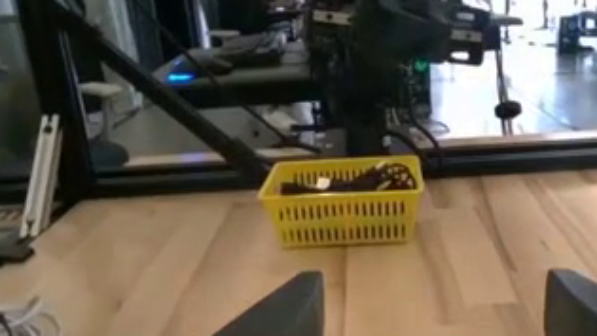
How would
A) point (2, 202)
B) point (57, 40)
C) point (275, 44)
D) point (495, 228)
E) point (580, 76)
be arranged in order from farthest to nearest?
point (580, 76)
point (275, 44)
point (2, 202)
point (57, 40)
point (495, 228)

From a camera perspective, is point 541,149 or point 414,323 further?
point 541,149

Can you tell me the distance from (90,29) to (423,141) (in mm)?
423

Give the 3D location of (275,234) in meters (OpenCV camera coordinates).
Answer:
(-0.019, 0.063, 0.589)

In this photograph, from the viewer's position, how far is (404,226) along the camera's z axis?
56.9 cm

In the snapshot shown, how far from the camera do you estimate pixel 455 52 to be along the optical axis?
1.971 feet

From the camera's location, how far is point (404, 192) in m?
0.553

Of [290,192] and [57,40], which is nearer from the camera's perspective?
[290,192]

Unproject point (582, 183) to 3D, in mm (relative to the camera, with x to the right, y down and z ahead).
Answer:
(332, 17, 682)

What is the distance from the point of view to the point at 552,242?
0.545m

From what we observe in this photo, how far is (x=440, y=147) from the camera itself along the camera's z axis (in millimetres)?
821

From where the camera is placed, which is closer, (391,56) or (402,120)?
(391,56)

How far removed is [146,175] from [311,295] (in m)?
0.769

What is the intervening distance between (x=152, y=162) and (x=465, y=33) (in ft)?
1.570

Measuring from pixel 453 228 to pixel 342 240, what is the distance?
11.4 cm

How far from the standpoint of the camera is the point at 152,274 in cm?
57.9

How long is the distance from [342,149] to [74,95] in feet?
1.065

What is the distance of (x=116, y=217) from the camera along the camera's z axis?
734mm

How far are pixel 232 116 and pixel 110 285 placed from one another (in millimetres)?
648

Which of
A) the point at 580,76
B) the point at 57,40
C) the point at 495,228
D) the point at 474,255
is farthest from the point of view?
the point at 580,76

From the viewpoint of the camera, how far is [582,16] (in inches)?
192.86

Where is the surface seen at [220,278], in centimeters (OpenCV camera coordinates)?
(-6.6, 9.7, 55.4)

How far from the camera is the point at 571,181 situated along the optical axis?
27.29 inches
